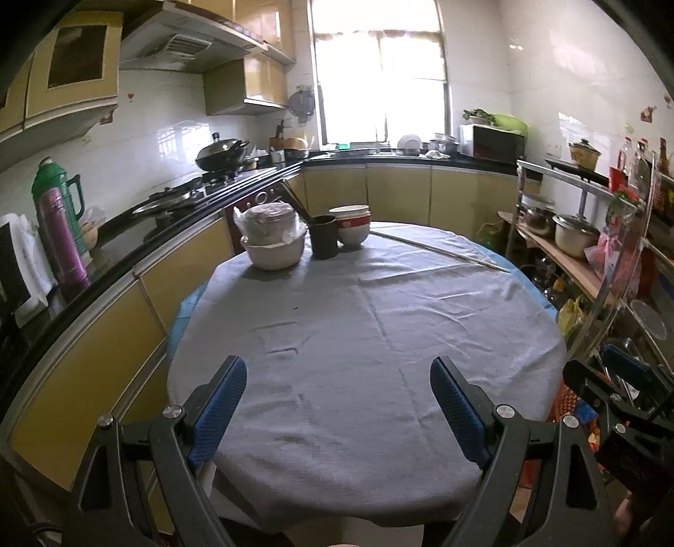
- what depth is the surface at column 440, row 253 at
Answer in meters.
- About 0.68 m.
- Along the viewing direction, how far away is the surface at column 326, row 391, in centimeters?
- Roughly 35 cm.
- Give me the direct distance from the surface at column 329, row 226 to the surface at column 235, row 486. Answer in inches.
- Just about 24 in.
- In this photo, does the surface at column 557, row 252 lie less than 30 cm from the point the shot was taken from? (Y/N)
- N
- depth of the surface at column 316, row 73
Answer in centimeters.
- Roughly 164 cm from the viewpoint.
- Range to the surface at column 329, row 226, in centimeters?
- Close to 66 cm.
